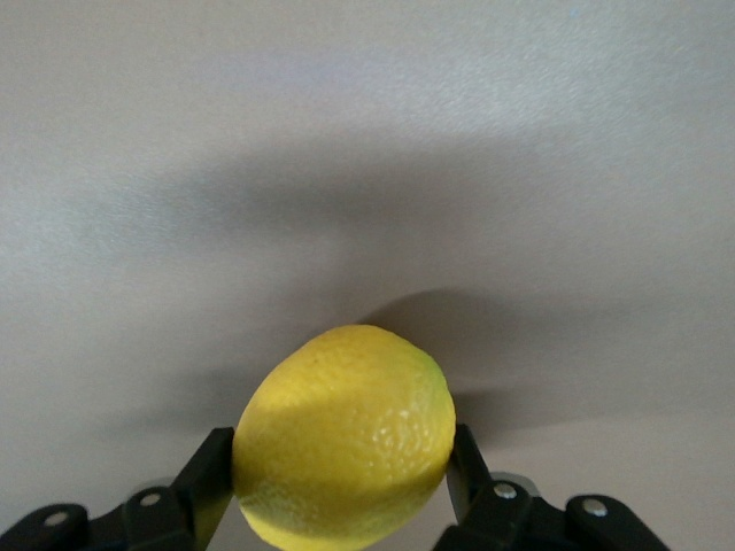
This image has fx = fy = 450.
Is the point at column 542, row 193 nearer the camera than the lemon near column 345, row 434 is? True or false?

False.

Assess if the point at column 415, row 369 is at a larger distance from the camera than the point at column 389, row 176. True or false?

False.

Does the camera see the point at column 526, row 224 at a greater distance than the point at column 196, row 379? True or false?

False.

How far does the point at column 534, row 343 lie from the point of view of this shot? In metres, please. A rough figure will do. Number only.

0.16

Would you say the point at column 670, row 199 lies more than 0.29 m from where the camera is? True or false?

False.

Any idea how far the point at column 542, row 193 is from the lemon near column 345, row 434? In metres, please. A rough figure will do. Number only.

0.10

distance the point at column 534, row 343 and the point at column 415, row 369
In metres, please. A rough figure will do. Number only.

0.06

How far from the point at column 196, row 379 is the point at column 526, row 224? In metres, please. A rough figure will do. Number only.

0.15

